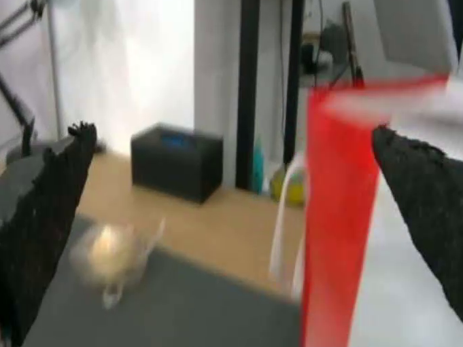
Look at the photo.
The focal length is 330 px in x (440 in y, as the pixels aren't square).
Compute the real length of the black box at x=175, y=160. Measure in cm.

23.3

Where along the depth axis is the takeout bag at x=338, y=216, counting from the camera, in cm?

21.6

